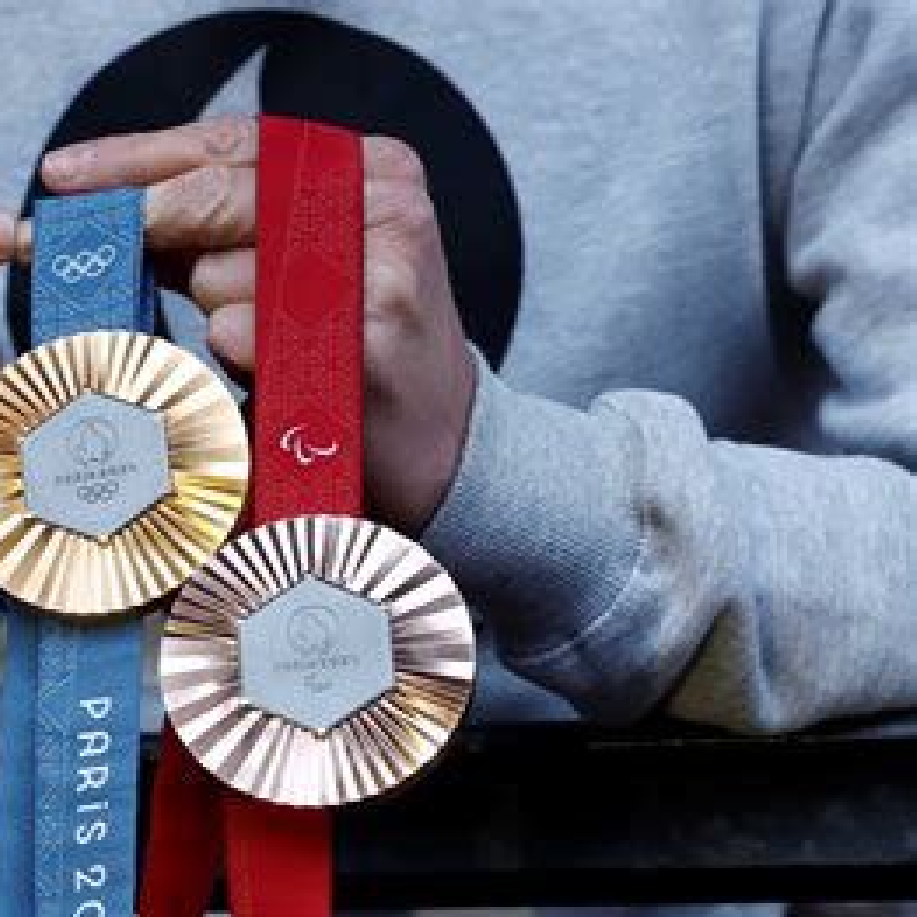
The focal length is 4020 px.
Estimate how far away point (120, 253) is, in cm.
115.7
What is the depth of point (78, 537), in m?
1.132
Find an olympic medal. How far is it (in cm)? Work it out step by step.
Position in the image: (316, 663)
Opposite edges: (162, 687), (470, 635)
Size in the image = sqrt((470 - 162)^2 + (687 - 635)^2) = 312 px
True size ≈ 8.5 cm
Depth = focal length * true size / size in the image = 4020 * 8.5 / 312 = 109.5 cm
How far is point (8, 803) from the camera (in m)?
1.128
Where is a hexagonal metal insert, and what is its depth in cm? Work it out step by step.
Position in the image: (316, 656)
Opposite edges: (243, 670), (390, 638)
Size in the image = sqrt((390 - 243)^2 + (670 - 638)^2) = 150 px
True size ≈ 4.1 cm
Depth = focal length * true size / size in the image = 4020 * 4.1 / 150 = 109.9 cm
